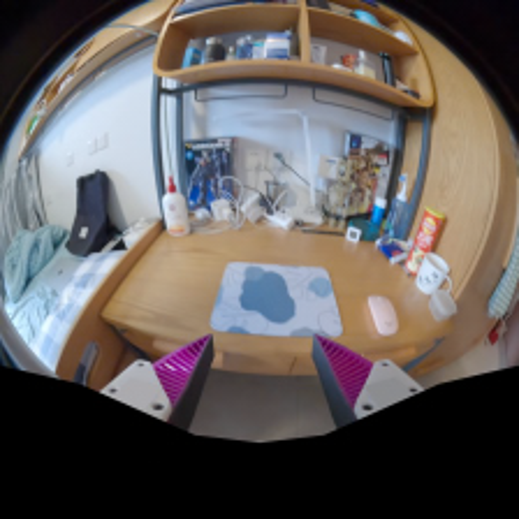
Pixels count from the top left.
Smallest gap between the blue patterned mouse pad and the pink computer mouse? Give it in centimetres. 7.4 centimetres
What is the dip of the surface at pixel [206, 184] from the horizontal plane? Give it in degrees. 90 degrees
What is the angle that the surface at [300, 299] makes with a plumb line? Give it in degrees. 88 degrees
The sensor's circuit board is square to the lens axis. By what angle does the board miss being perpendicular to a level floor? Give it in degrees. 37 degrees
